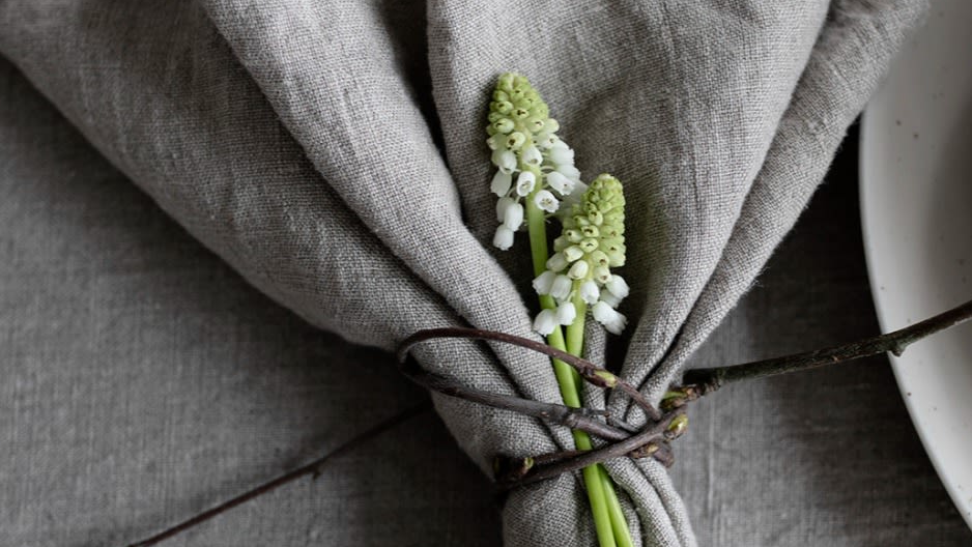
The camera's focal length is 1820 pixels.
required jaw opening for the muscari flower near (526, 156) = 1.8 cm
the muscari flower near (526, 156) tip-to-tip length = 3.9 cm
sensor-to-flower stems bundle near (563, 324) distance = 42.3 cm
